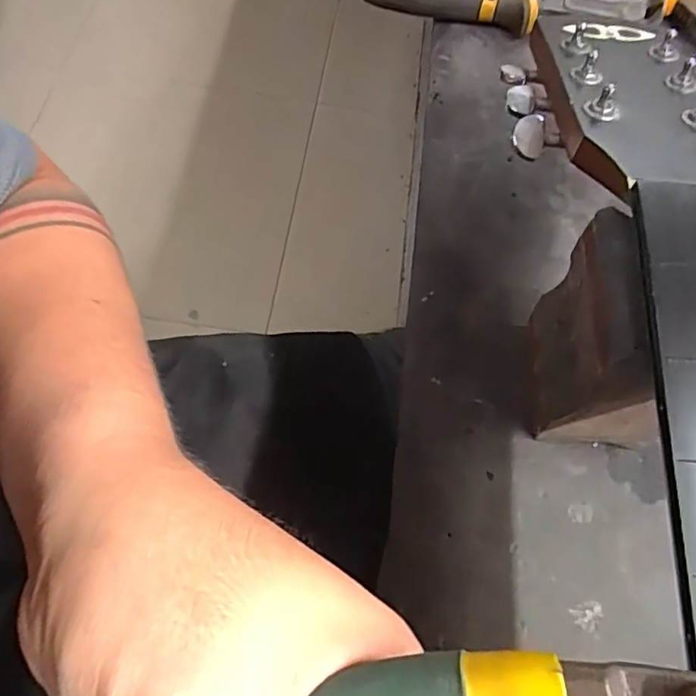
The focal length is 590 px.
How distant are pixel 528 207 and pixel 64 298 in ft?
0.83

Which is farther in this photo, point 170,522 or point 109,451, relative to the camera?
point 109,451

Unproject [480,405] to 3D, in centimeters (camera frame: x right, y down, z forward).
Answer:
(6.7, 2.9, 29.5)

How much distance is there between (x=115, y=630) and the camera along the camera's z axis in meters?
0.13

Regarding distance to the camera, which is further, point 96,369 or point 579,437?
point 579,437

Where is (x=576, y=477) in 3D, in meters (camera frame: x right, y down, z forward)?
(0.111, 0.062, 0.283)

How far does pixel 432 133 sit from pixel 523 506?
22.7cm

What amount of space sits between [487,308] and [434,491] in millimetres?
102

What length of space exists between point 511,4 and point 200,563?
398mm

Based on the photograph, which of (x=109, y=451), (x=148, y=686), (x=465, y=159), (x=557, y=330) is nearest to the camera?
(x=148, y=686)

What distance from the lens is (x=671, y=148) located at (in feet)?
0.77

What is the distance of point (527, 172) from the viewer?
0.35 m

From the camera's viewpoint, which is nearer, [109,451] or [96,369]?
[109,451]

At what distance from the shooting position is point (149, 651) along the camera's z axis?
0.417ft

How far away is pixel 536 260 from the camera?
1.067 ft

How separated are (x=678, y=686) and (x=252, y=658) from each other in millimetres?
88

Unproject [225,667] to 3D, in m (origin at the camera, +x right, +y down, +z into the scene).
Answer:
(-0.026, 0.067, 0.129)

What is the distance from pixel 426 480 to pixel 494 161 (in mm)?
200

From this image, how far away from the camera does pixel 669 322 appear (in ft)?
0.77

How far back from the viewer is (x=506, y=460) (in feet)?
0.94

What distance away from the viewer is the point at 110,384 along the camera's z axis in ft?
0.67

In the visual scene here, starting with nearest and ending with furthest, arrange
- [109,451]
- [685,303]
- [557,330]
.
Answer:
[109,451]
[685,303]
[557,330]

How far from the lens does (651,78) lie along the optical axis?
269 millimetres
